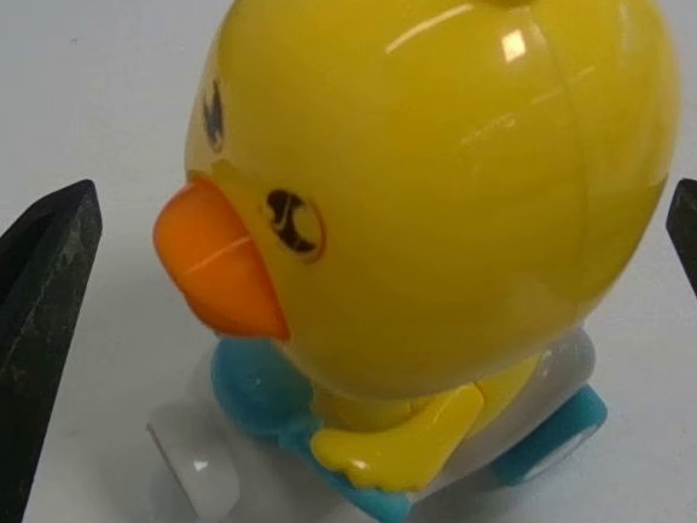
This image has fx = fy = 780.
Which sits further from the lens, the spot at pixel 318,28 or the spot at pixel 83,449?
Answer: spot at pixel 83,449
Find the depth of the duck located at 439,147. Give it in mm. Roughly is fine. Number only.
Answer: 70
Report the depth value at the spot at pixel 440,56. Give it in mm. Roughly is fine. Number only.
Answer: 69
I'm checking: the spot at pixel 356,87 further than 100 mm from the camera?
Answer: No
